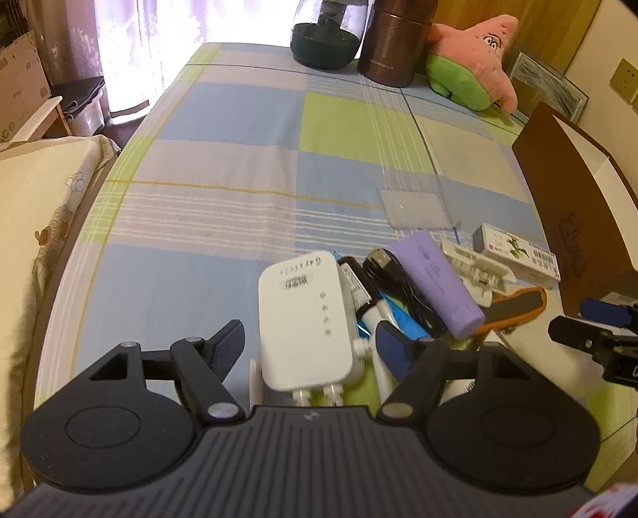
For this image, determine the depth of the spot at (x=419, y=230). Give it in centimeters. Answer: 27.2 cm.
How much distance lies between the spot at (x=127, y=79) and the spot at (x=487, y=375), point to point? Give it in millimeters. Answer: 1846 mm.
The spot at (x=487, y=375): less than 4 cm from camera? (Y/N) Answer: N.
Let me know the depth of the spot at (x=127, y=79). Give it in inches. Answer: 47.2 in.
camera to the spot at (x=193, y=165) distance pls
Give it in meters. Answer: 0.288 m.
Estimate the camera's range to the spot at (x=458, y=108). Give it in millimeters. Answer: 476 mm.
